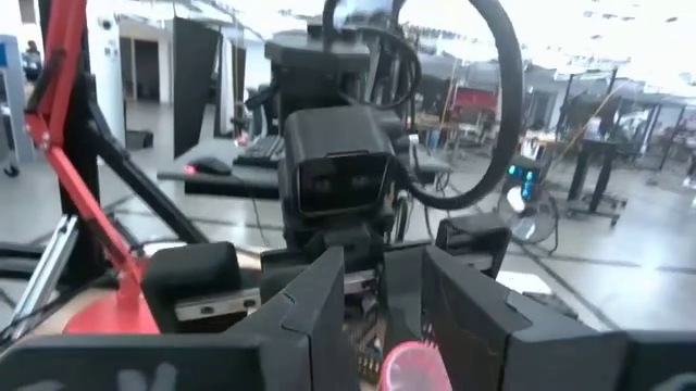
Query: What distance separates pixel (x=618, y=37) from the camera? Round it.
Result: 400 centimetres.
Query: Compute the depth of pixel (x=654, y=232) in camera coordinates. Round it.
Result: 403 centimetres.
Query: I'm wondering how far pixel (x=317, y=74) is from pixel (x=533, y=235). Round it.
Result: 350 centimetres.
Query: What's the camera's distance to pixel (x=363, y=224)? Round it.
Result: 19 centimetres.
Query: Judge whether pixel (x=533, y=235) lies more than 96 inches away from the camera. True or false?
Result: True.
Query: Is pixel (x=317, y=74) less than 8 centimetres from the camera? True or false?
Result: False.
